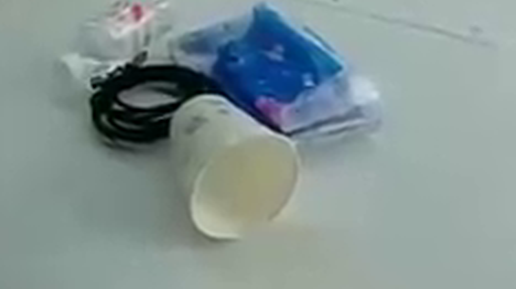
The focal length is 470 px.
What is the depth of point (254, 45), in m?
0.429
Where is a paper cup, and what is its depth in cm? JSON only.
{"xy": [239, 166], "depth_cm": 26.5}
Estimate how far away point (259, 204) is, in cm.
28.2
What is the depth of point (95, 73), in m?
0.415
